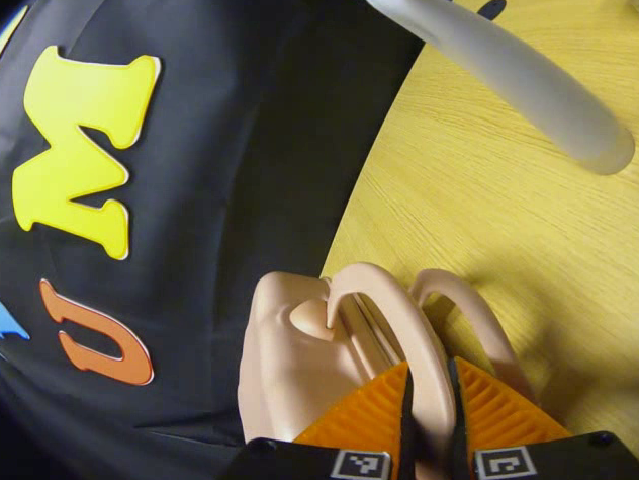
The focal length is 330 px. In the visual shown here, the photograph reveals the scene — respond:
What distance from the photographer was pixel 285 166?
1.418 ft

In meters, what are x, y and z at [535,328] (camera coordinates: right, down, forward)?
(0.129, 0.067, 0.160)

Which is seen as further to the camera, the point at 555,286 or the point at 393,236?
the point at 393,236

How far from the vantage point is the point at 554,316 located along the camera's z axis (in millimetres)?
148

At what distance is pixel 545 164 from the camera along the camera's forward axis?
0.567ft

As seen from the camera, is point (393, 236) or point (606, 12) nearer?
point (606, 12)

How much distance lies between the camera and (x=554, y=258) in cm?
15.6

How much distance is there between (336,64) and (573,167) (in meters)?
0.336

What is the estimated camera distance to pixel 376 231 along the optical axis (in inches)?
15.55

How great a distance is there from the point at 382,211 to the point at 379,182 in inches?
1.98

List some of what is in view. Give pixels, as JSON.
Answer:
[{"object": "white tube", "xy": [519, 82]}, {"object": "small pink suitcase", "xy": [286, 345]}]

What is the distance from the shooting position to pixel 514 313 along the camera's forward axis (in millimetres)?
179

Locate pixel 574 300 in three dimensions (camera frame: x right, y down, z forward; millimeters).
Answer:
(141, 43, 137)

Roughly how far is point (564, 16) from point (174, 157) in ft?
1.592

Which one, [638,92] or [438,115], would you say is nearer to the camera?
[638,92]

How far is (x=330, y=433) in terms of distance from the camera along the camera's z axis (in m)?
0.084

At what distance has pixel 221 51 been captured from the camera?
0.339 m

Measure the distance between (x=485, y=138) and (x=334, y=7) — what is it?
29.5 centimetres
